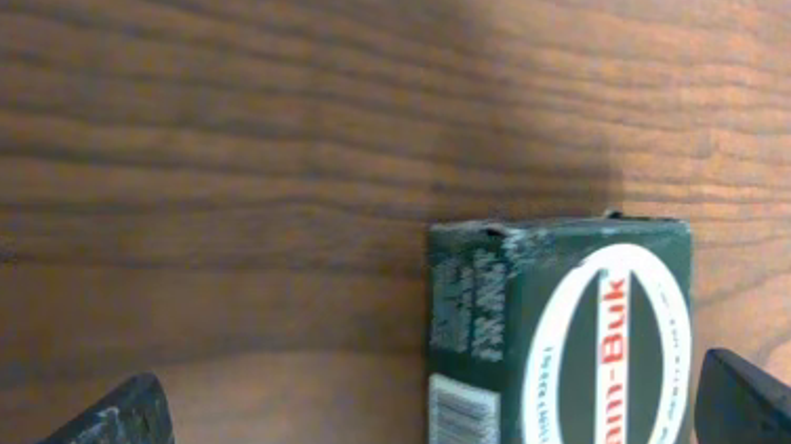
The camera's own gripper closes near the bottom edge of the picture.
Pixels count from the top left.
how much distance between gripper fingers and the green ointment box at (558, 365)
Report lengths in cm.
~4.1 centimeters
